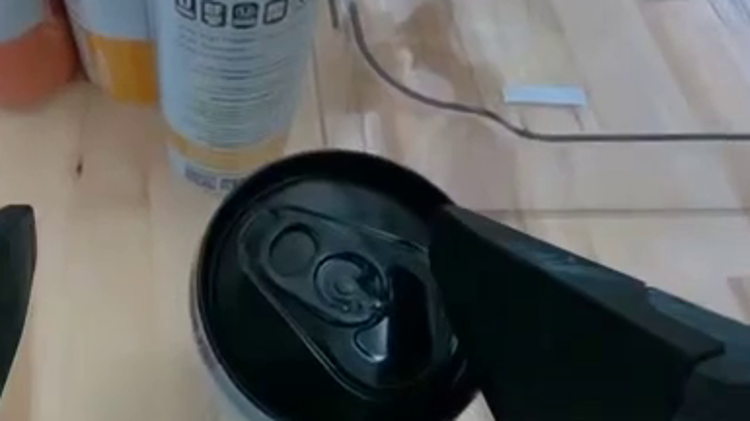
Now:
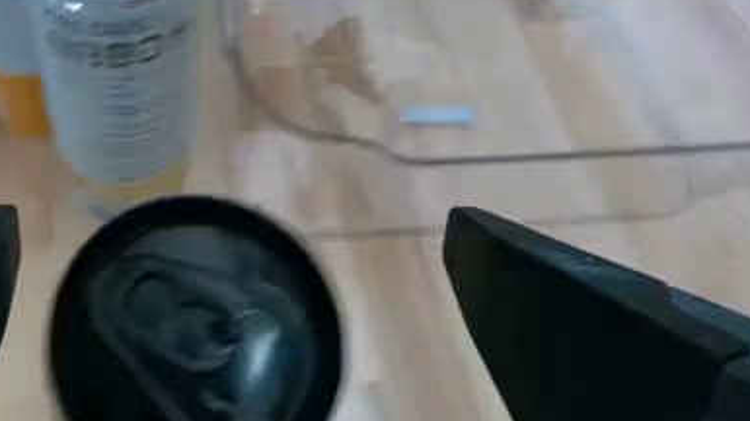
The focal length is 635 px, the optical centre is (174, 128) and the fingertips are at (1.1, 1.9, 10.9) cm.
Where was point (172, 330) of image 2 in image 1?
[318, 280]
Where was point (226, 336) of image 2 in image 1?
[373, 290]
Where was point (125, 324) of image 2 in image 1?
[272, 272]
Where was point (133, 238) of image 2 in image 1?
[270, 193]
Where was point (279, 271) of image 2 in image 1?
[419, 230]
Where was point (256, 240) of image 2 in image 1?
[394, 198]
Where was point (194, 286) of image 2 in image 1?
[339, 239]
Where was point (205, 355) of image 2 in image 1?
[352, 307]
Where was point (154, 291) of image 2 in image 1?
[299, 242]
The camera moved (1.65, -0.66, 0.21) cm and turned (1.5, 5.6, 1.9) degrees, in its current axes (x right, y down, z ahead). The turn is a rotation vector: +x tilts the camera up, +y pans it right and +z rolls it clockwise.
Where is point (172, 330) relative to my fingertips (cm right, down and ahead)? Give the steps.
In image 1: (318, 280)
Lens distortion: small
Corrected for the turn = (318, 280) rotated by (-1.5, -5.6, -1.9) degrees = (260, 291)
Disparity in x = 260 - 172 = 88 px
Pixels from centre = 260 - 174 = 86 px
Depth = (focal length * move right - pixels from centre * move ahead) / disparity = (635 * 1.65 - 86 * 0.21) / 88 = (1047.75 - 18.06) / 88 = 1029.69 / 88 = 11.7 cm
Right of the camera = (x - centre x) * depth / focal length = (172 - 174) * 11.7 / 635 = 0.0 cm
Down from the camera = (y - centre y) * depth / focal length = (330 - 128) * 11.7 / 635 = 3.7 cm
Offset = (right, down, depth) - fingertips = (0.0, 3.7, 11.7) - (1.1, 1.9, 10.9) = (-1.1, 1.8, 0.8) cm
Is that point where the fingertips would close? no
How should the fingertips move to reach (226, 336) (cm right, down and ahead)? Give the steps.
In image 1: (373, 290)
Lens distortion: small
Corrected for the turn = (373, 290) rotated by (-1.5, -5.6, -1.9) degrees = (313, 298)
Disparity in x = 313 - 226 = 87 px
Pixels from centre = 313 - 174 = 139 px
Depth = (focal length * move right - pixels from centre * move ahead) / disparity = (635 * 1.65 - 139 * 0.21) / 87 = (1047.75 - 29.19) / 87 = 1018.56 / 87 = 11.7 cm
Right of the camera = (x - centre x) * depth / focal length = (226 - 174) * 11.7 / 635 = 1.0 cm
Down from the camera = (y - centre y) * depth / focal length = (336 - 128) * 11.7 / 635 = 3.8 cm
Offset = (right, down, depth) - fingertips = (1.0, 3.8, 11.7) - (1.1, 1.9, 10.9) = (-0.1, 1.9, 0.8) cm
Is that point where the fingertips would close? no
